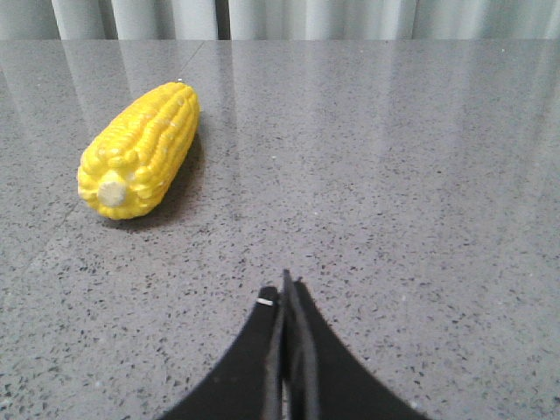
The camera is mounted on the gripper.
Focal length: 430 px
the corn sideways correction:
left by 7.8 centimeters
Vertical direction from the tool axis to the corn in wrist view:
up
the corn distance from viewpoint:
23.4 centimeters
